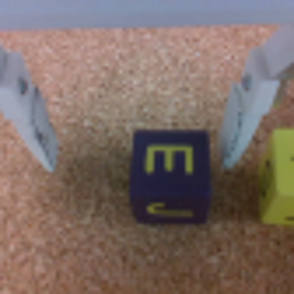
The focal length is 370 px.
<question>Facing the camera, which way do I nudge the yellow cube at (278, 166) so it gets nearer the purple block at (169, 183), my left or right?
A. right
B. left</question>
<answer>A.</answer>
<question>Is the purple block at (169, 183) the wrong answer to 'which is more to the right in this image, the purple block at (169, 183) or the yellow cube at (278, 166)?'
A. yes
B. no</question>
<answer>A.</answer>
